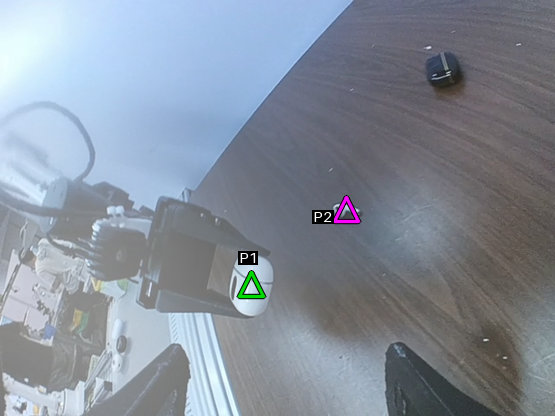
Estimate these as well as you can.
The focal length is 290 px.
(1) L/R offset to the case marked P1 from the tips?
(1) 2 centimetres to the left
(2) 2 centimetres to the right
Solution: (1)
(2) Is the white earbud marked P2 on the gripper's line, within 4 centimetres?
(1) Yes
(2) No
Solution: (2)
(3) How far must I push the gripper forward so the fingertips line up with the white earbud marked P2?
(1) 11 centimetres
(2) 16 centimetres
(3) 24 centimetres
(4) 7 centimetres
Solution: (3)
